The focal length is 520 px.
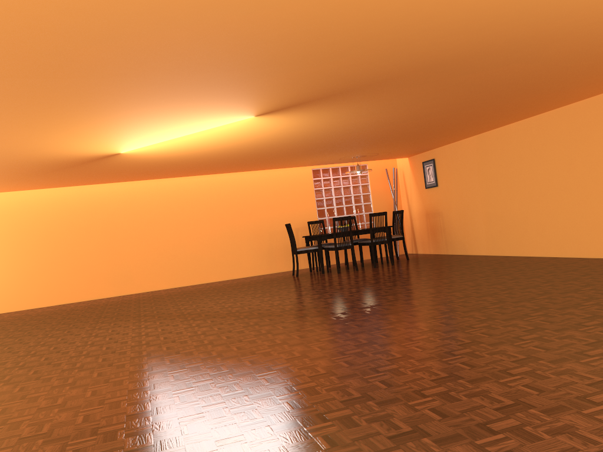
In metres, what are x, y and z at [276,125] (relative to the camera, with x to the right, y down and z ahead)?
(-0.24, -0.96, 4.98)

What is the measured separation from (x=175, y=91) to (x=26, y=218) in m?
5.49

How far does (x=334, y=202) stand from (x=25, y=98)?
21.3ft

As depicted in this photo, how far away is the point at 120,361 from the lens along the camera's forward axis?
3.41 metres

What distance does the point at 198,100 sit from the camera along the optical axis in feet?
12.3

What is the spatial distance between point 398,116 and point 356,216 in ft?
13.8

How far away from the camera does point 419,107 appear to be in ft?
16.2

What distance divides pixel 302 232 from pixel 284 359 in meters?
6.18

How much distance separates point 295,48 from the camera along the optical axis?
2901 mm

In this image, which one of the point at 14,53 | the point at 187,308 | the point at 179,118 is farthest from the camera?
the point at 187,308

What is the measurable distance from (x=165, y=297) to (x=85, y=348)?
10.0 ft

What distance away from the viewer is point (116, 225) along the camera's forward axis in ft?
26.7

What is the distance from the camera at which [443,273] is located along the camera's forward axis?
5.99 m

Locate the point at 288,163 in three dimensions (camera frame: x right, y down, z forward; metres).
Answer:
(-0.19, -0.96, 7.97)

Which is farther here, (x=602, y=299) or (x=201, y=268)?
(x=201, y=268)

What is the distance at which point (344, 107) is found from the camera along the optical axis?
454 centimetres

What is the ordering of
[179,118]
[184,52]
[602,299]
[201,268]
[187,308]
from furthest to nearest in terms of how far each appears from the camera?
[201,268] → [187,308] → [179,118] → [602,299] → [184,52]

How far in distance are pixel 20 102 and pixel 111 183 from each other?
5.04 metres

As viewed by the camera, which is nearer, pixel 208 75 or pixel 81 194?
pixel 208 75

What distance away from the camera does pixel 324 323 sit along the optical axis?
385 cm

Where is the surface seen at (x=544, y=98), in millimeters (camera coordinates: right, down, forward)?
(2453, -1284, 5261)

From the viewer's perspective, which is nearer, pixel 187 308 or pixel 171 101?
pixel 171 101

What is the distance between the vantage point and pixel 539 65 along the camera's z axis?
3908mm
